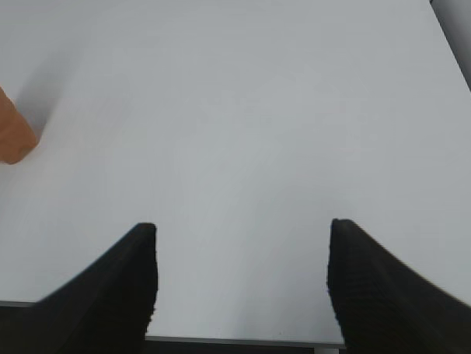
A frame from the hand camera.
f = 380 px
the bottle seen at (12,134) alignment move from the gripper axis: 25 centimetres to the left, 7 centimetres down
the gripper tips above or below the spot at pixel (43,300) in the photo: above
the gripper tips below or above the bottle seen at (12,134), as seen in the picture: below
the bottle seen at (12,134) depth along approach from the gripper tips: 32 centimetres
